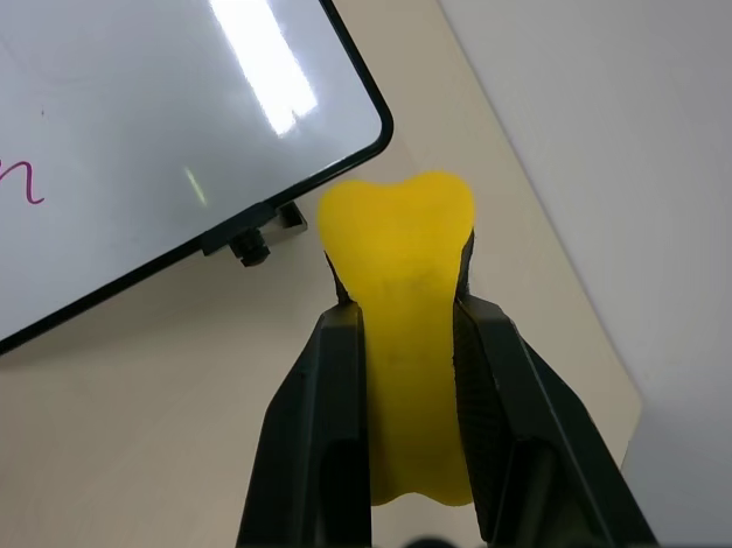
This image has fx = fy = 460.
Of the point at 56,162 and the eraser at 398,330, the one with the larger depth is the point at 56,162.
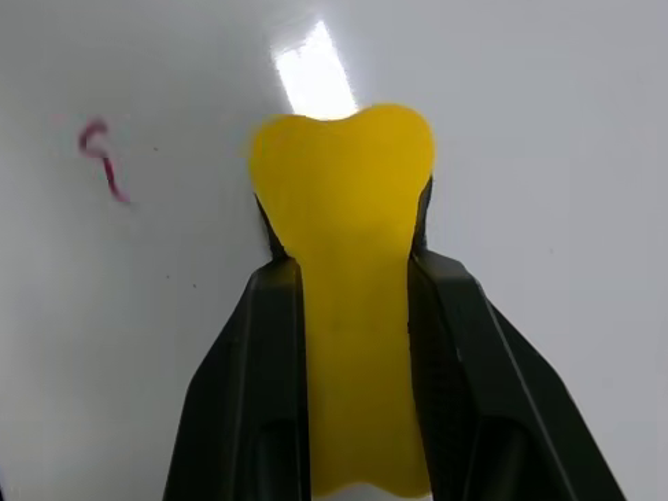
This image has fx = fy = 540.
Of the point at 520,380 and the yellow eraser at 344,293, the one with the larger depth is the yellow eraser at 344,293.
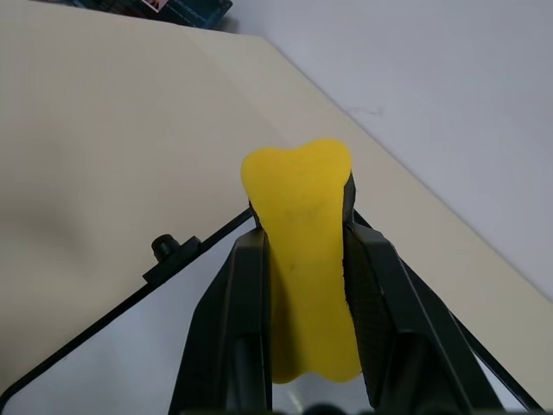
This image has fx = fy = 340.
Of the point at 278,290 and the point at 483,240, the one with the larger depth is the point at 483,240.
